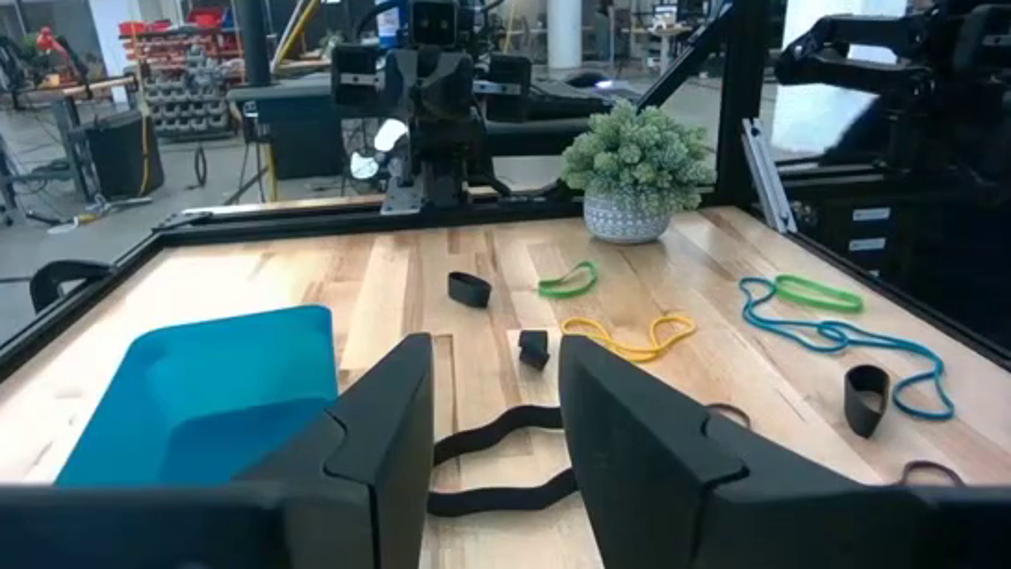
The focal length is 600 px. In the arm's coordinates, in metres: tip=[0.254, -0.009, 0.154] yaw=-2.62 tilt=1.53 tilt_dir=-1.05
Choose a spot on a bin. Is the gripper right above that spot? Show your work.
Bin: pixel (206, 408)
Spot straight below the gripper: below the image
Gap right in the image: about -0.156 m
Gap up in the image: about 0.192 m
Image right, in the arm's axes = (cos(yaw), sin(yaw)) = (cos(-2.62), sin(-2.62)) = (-0.867, -0.498)
Image up, in the arm's axes = (-sin(yaw), cos(yaw)) = (0.498, -0.867)
Move = gap right * image right + gap up * image up = -0.156 * (-0.867, -0.498) + 0.192 * (0.498, -0.867) = (0.231, -0.089) m
New position = tip + move = (0.254, -0.009) + (0.231, -0.089) = (0.485, -0.098) m
Length of the move = sqrt(0.231^2 + (-0.089)^2) = 0.248 m
Lined up (within 0.02 m)? 0.248 >= 0.02, so no
